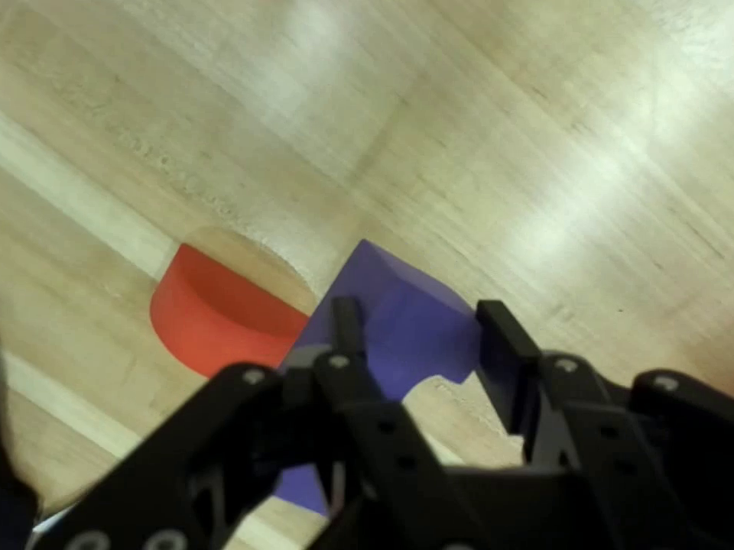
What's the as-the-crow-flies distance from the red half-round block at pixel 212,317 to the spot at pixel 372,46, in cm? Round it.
approximately 14cm
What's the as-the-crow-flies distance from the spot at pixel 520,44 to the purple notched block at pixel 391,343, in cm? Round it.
approximately 14cm
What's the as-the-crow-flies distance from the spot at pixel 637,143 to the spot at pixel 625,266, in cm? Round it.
approximately 6cm
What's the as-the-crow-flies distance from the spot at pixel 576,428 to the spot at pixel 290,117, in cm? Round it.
approximately 19cm
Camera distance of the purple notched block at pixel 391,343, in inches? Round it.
approximately 6in
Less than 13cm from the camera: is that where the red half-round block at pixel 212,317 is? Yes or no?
no
